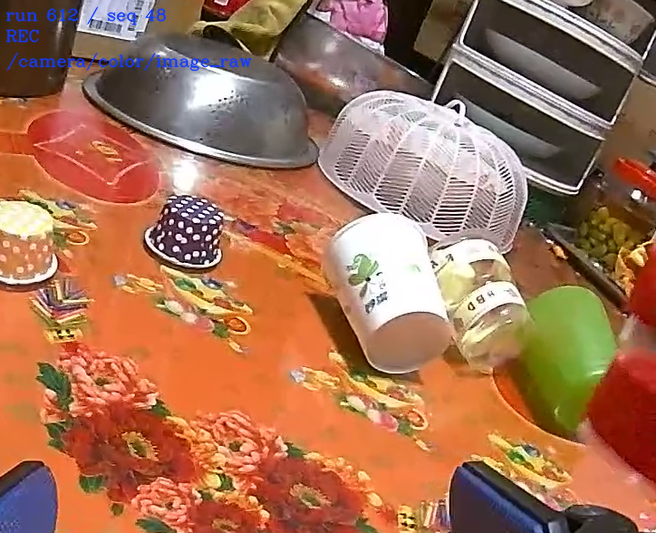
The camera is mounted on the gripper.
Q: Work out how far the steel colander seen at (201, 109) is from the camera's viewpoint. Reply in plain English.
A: 0.617 metres.
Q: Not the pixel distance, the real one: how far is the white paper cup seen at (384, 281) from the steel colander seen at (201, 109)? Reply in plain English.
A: It's about 0.312 metres.
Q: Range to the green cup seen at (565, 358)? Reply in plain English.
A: Its depth is about 0.428 metres.
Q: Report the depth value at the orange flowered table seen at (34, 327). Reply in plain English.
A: Maybe 0.314 metres.
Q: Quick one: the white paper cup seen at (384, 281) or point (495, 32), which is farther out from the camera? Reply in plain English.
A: Looks like point (495, 32).
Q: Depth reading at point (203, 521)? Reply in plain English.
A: Looks like 0.258 metres.
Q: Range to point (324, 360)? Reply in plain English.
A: Around 0.396 metres.
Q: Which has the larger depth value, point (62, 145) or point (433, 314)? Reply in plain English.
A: It's point (62, 145).
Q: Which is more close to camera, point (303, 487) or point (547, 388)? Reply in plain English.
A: Point (303, 487), by the look of it.
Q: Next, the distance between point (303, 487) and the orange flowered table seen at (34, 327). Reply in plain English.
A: Around 0.155 metres, point to point.
